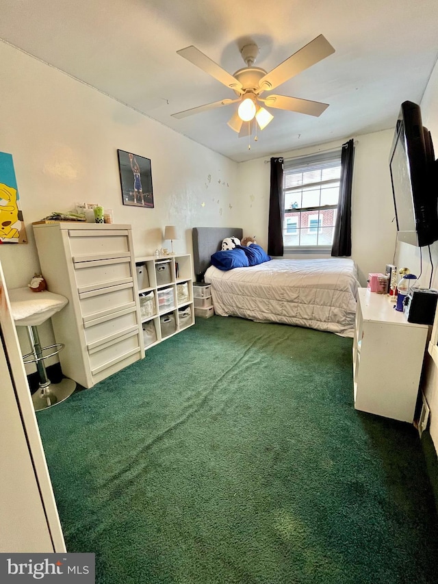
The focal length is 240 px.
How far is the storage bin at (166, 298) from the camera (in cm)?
279.4
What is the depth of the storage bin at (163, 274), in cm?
276.2
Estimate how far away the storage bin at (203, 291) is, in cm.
339.8
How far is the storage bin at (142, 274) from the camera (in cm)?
251.4
